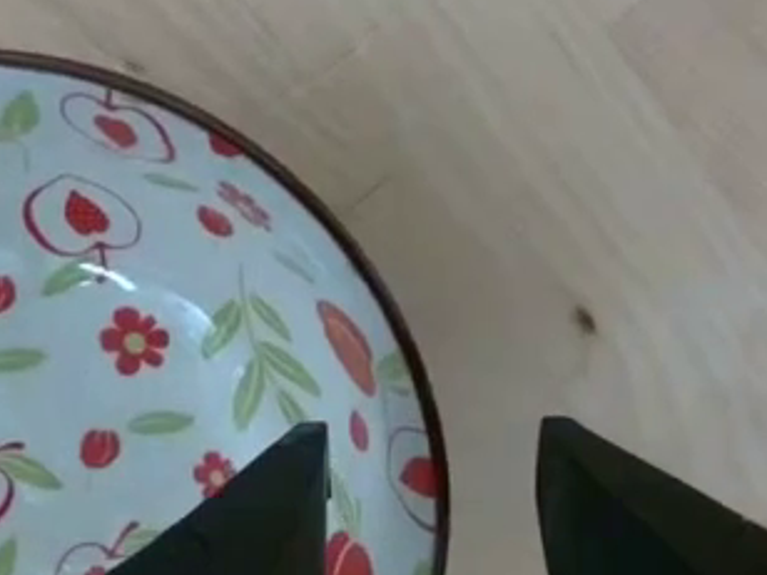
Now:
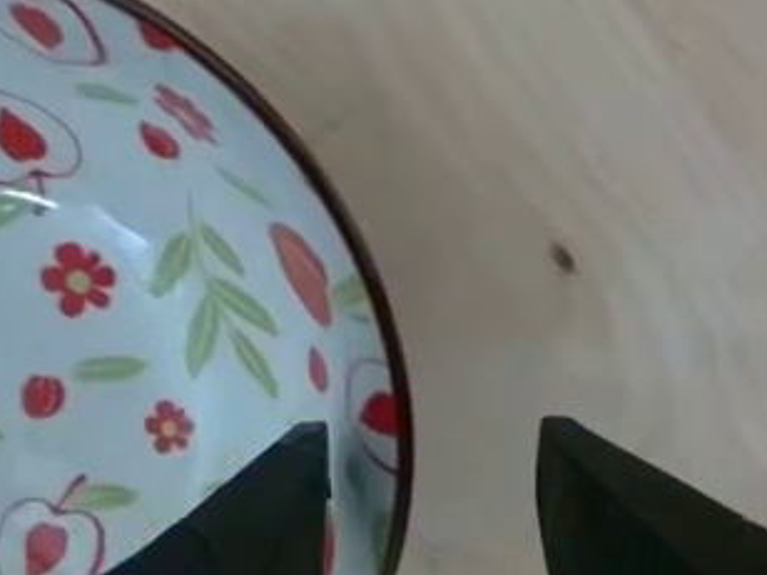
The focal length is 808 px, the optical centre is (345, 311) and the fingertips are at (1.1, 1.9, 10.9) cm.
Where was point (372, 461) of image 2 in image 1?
[411, 518]
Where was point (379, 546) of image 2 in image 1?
out of view
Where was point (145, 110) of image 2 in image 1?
[206, 197]
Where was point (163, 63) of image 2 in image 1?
[228, 166]
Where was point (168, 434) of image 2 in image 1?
[215, 482]
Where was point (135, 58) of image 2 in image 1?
[202, 159]
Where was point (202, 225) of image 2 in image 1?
[252, 295]
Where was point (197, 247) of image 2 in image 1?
[247, 315]
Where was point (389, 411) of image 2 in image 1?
[427, 475]
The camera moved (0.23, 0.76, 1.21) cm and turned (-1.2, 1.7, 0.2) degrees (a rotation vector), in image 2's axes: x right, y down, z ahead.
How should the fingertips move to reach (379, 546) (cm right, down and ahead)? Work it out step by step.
In image 1: out of view, so can't triangulate
Depth ≈ 11.1 cm
Right of the camera = (x - centre x) · depth / focal length = (379 - 345) · 11.1 / 808 = 0.5 cm
Down from the camera = (y - centre y) · depth / focal length = (546 - 311) · 11.1 / 808 = 3.2 cm
From the fingertips = (right, down, depth) - fingertips = (0.5, 3.2, 11.1) - (1.1, 1.9, 10.9) = (-0.6, 1.3, 0.2) cm
Would the fingertips close on that exact spot? maybe
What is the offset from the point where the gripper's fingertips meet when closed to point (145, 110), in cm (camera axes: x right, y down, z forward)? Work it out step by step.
In image 1: (206, 197)
Lens distortion: small
Corrected for the turn = (206, 197) rotated by (1.2, -1.7, -0.2) degrees = (180, 180)
Parallax in y = 180 - 110 = 70 px
Pixels from centre = 180 - 311 = -131 px
Depth = (focal length · move down - pixels from centre · move ahead) / parallax = (808 · 0.76 - (-131) · 1.21) / 70 = (614.08 - (-158.51)) / 70 = 772.59 / 70 = 11.0 cm
Right of the camera = (x - centre x) · depth / focal length = (145 - 345) · 11.0 / 808 = -2.7 cm
Down from the camera = (y - centre y) · depth / focal length = (110 - 311) · 11.0 / 808 = -2.7 cm
From the fingertips = (right, down, depth) - fingertips = (-2.7, -2.7, 11.0) - (1.1, 1.9, 10.9) = (-3.8, -4.6, 0.1) cm
Would the fingertips close on that exact spot? no
